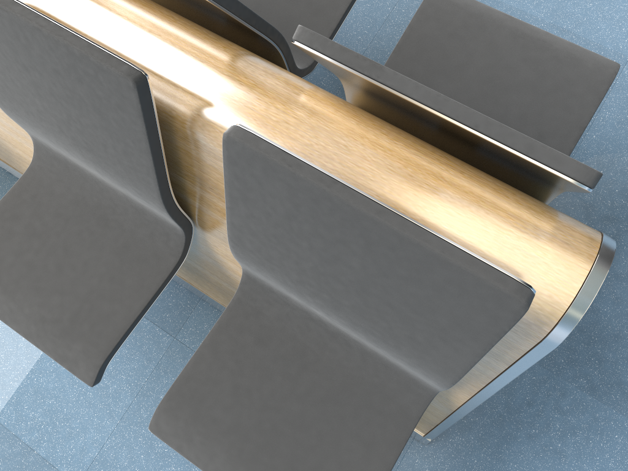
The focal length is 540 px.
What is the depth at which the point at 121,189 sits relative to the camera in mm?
1233

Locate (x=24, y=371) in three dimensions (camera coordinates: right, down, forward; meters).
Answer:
(-0.89, 0.42, 1.66)

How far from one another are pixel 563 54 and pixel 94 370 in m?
1.31

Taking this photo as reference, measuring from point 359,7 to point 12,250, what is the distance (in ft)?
4.33

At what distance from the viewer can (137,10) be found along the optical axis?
1.00 meters

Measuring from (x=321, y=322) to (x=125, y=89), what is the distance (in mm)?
609

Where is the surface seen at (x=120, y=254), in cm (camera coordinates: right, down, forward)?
(-47, 5, 131)

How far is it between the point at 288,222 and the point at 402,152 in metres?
0.22

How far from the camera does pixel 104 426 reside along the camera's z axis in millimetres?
1597

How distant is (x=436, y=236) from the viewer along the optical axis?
730 mm

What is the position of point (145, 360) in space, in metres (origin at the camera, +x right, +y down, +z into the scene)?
(-0.51, 0.37, 1.63)

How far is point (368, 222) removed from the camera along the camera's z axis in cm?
75

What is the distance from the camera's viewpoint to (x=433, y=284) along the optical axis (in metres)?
0.77

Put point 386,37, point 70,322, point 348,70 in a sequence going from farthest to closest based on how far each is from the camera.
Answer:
1. point 386,37
2. point 70,322
3. point 348,70

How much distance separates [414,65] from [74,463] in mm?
1457

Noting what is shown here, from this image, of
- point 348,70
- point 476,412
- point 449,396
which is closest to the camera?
point 348,70

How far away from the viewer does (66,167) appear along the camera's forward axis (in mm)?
1356

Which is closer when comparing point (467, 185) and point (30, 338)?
point (467, 185)

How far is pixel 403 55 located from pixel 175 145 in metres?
0.64

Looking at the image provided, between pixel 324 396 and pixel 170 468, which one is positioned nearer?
pixel 324 396

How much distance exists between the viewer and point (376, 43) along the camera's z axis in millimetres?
1813

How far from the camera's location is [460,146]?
3.62 feet

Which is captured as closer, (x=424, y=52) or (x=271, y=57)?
(x=271, y=57)
